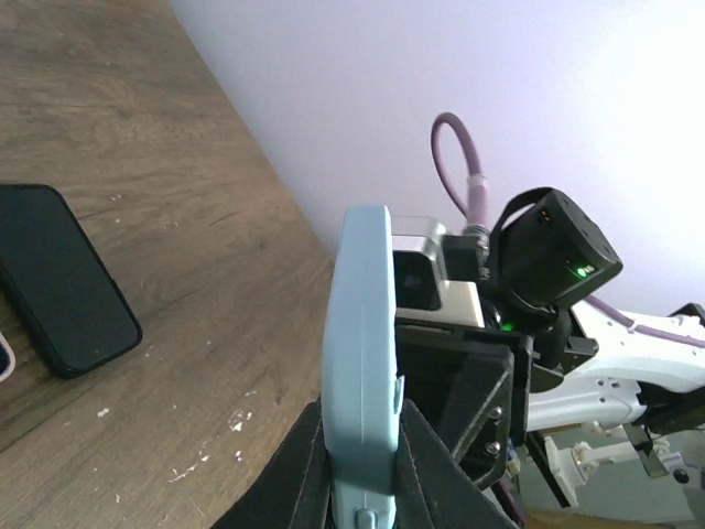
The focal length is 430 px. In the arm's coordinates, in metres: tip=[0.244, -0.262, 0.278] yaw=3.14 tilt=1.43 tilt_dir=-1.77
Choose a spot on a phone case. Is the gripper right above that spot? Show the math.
Phone case: pixel (361, 320)
Going straight down, the gripper lands: left of the picture
Offset right in the picture ≈ -0.028 m, ignoring height (the point only appears right of the landing spot because of the viewpoint)
Offset up in the picture ≈ -0.003 m
Picture right, in the arm's axes = (cos(yaw), sin(yaw)) = (cos(3.14), sin(3.14)) = (-1.000, 0.002)
Picture up, in the arm's axes = (-sin(yaw), cos(yaw)) = (-0.002, -1.000)
Move = offset right × picture right + offset up × picture up = -0.028 × (-1.000, 0.002) + (-0.003) × (-0.002, -1.000) = (0.028, 0.003) m
Target = tip + move = (0.244, -0.262) + (0.028, 0.003) = (0.272, -0.259) m
Length of the move = √(0.028² + 0.003²) = 0.028 m
Lined up (within 0.02 m)? 0.028 ≥ 0.02, so no
